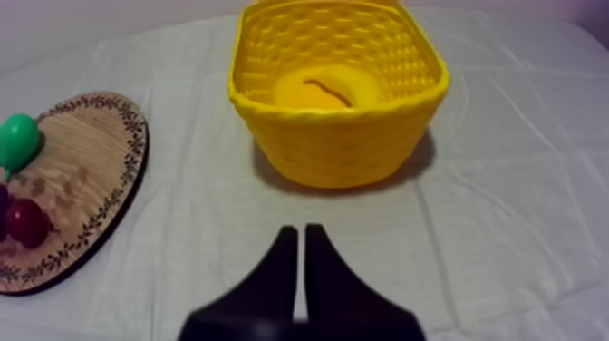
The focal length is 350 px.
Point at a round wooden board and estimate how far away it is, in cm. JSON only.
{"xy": [81, 178], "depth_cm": 34.2}
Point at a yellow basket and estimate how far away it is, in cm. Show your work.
Location: (339, 148)
Edges: (229, 94), (445, 94)
Span in the image = 445 - 229 = 216 px
Real span: about 16.2 cm
Distance = focal length * real span / span in the image = 350 * 16.2 / 216 = 26.2 cm
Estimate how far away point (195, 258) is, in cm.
28.3
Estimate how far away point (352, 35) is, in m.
0.41
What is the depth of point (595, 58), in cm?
49.9
